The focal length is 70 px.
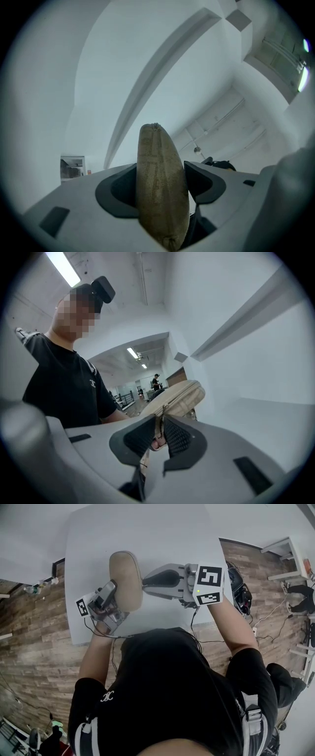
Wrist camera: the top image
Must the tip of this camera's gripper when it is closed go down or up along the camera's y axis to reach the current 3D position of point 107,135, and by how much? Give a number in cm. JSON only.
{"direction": "down", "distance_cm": 11.2}

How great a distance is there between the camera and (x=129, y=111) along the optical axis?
100.7 cm

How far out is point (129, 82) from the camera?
68.6 cm

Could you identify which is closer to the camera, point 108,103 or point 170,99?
point 108,103

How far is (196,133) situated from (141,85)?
1.841m

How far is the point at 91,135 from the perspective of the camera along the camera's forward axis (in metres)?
1.001

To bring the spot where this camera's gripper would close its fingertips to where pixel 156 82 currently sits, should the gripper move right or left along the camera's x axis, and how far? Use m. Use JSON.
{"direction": "left", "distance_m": 0.048}

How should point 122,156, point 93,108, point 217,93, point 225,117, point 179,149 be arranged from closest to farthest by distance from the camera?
point 93,108 → point 217,93 → point 225,117 → point 122,156 → point 179,149

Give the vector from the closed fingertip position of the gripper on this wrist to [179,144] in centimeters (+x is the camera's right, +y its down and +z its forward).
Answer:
(61.0, 52.4, 220.0)

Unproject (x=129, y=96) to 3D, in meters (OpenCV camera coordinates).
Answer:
(-0.366, -0.359, 0.824)

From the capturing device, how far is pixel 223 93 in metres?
1.470

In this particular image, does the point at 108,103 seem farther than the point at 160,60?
Yes

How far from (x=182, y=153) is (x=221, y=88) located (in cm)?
208.0

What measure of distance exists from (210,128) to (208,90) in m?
1.041

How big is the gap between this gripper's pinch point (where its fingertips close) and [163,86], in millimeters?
793

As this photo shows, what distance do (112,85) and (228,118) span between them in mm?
2493

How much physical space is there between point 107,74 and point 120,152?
163.1 cm

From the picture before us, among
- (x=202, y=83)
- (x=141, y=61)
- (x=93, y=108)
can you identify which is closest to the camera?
(x=141, y=61)

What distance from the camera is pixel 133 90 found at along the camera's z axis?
31.06 inches

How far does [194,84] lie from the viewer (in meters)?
0.885

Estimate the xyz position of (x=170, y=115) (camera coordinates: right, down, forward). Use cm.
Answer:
(18.8, -19.1, 126.4)

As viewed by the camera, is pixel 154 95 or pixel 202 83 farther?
pixel 202 83

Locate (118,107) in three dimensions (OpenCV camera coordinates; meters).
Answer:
(-0.539, -0.239, 0.874)

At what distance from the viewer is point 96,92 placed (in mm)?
598

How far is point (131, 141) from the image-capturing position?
4.715 ft

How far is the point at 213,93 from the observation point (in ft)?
4.047

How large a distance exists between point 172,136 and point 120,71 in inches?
80.70
